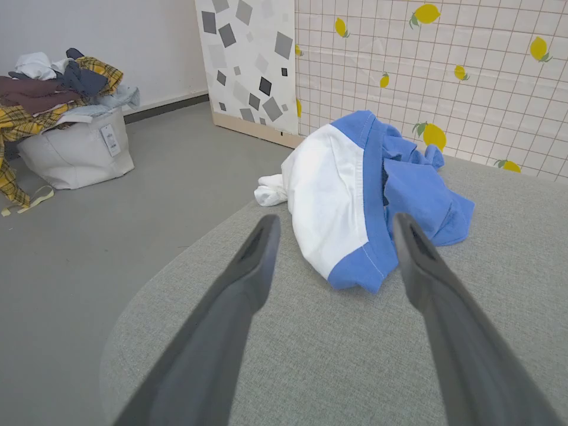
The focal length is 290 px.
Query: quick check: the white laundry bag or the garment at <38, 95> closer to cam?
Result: The garment
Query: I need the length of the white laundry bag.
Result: 357 mm
